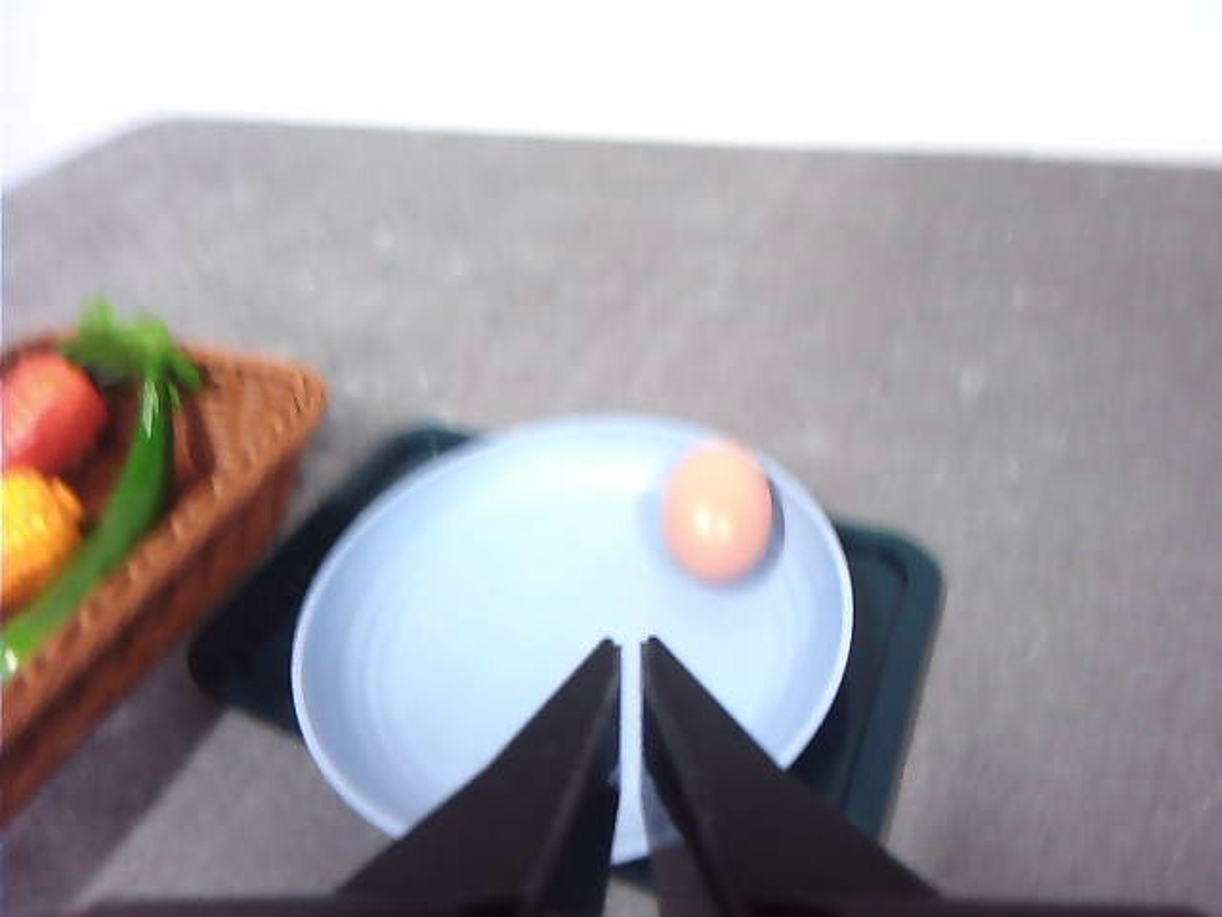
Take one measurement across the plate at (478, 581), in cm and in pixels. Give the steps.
Actual size: about 19.6 cm
Opposite edges: (293, 661), (843, 561)
Size in the image = sqrt((843 - 293)^2 + (661 - 561)^2) = 559 px
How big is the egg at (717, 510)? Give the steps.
Actual size: about 5.7 cm
Opposite edges: (717, 442), (717, 583)
Size in the image = 583 - 442 = 141 px
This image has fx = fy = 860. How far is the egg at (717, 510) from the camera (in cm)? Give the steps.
Depth = focal length * actual size / size in the image = 860 * 5.7 / 141 = 34.8 cm
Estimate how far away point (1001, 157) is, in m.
0.614
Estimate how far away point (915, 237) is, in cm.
54.3
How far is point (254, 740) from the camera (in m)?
0.317
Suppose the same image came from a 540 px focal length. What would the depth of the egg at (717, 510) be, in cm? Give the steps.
Depth = focal length * actual size / size in the image = 540 * 5.7 / 141 = 21.8 cm
